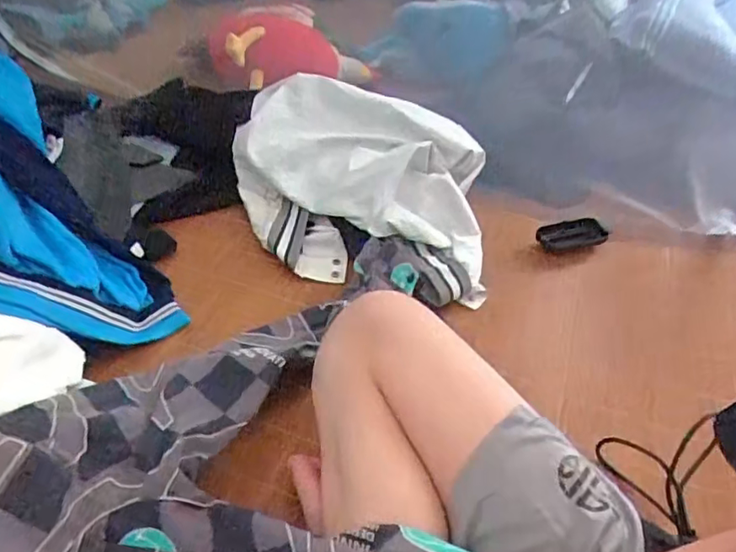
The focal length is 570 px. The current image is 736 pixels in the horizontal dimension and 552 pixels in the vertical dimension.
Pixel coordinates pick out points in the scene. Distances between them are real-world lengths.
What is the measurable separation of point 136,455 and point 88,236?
0.309 metres

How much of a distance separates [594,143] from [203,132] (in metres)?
0.757

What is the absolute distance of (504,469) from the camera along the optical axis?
17.84 inches

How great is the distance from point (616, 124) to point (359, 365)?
3.031 ft

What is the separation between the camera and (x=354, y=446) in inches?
19.11

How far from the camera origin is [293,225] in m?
0.845

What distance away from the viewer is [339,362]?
0.495 metres

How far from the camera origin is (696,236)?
2.901 feet

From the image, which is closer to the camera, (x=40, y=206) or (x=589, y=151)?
(x=40, y=206)

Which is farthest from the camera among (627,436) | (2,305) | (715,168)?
(715,168)

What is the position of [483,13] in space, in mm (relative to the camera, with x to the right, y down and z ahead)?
(277, -629, 1360)

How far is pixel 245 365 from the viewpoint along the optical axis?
0.587 metres

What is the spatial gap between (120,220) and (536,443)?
0.591 meters

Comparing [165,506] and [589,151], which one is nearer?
[165,506]

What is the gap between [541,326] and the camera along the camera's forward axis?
78.6cm

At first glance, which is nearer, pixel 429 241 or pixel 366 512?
pixel 366 512

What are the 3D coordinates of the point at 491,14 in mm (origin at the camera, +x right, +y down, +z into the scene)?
(302, -640, 1393)

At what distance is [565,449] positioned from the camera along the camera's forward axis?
469mm

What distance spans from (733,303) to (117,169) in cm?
92.7

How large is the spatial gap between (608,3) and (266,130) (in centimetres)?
103.6

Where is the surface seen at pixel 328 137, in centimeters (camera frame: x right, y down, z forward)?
(-6.4, -22.0, 90.4)

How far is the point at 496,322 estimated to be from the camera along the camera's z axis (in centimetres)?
77.3

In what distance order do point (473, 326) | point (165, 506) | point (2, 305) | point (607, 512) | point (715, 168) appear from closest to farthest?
point (607, 512) < point (165, 506) < point (2, 305) < point (473, 326) < point (715, 168)
